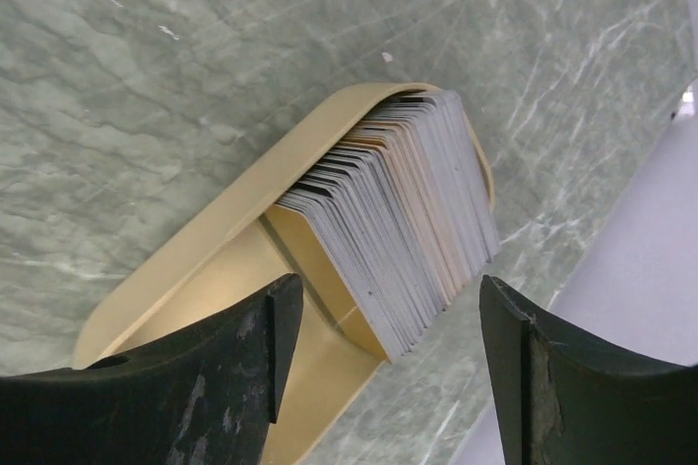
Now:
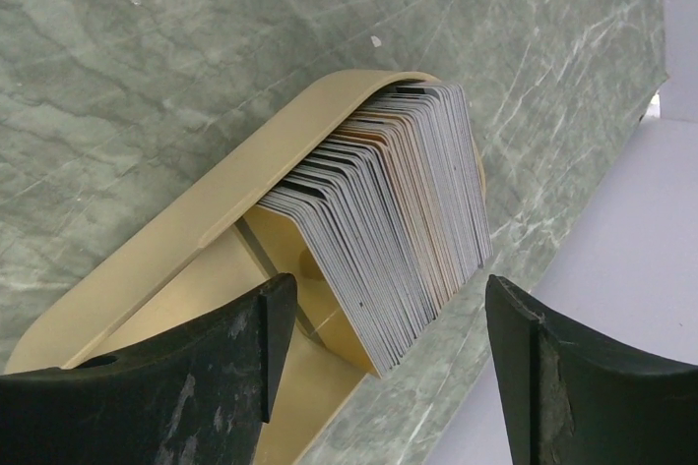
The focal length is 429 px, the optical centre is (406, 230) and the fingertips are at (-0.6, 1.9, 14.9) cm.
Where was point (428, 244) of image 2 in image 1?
[432, 238]
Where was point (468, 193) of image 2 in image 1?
[470, 190]
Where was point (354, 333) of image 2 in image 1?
[365, 320]
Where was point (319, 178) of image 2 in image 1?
[327, 179]
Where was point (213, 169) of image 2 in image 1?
[241, 176]
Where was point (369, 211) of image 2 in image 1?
[373, 208]
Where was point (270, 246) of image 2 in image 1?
[289, 239]
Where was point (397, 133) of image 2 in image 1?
[396, 138]
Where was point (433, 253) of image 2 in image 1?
[438, 246]
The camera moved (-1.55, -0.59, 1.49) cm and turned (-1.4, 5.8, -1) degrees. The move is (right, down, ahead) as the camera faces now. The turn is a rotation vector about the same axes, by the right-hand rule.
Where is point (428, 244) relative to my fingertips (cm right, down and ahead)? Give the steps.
Match in image 1: (432, 238)
Lens distortion: small
Corrected for the turn = (432, 238) rotated by (1.4, -5.8, 1) degrees = (388, 228)
Disparity in x = 388 − 428 = -40 px
Pixels from centre = 388 − 406 = -18 px
Depth = (focal length × move right − pixels from centre × move ahead) ÷ disparity = (429 × (-1.55) − (-18) × 1.49) ÷ (-40) = (-664.95 − (-26.82)) ÷ (-40) = -638.13 ÷ (-40) = 16.0 cm
Right of the camera = (x − centre x) × depth ÷ focal length = (428 − 406) × 16.0 ÷ 429 = 0.8 cm
Down from the camera = (y − centre y) × depth ÷ focal length = (244 − 230) × 16.0 ÷ 429 = 0.5 cm
From the fingertips = (right, down, depth) − fingertips = (0.8, 0.5, 16.0) − (-0.6, 1.9, 14.9) = (1.4, -1.4, 1.1) cm
Would closing now pinch that exact spot? no
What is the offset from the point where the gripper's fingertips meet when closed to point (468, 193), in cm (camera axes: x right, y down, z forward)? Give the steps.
Match in image 1: (470, 190)
Lens distortion: small
Corrected for the turn = (470, 190) rotated by (1.4, -5.8, 1) degrees = (427, 181)
Disparity in x = 427 − 468 = -41 px
Pixels from centre = 427 − 406 = 21 px
Depth = (focal length × move right − pixels from centre × move ahead) ÷ disparity = (429 × (-1.55) − 21 × 1.49) ÷ (-41) = (-664.95 − 31.29) ÷ (-41) = -696.24 ÷ (-41) = 17.0 cm
Right of the camera = (x − centre x) × depth ÷ focal length = (468 − 406) × 17.0 ÷ 429 = 2.5 cm
Down from the camera = (y − centre y) × depth ÷ focal length = (193 − 230) × 17.0 ÷ 429 = -1.5 cm
From the fingertips = (right, down, depth) − fingertips = (2.5, -1.5, 17.0) − (-0.6, 1.9, 14.9) = (3.1, -3.4, 2.1) cm
Would closing now pinch that exact spot? no
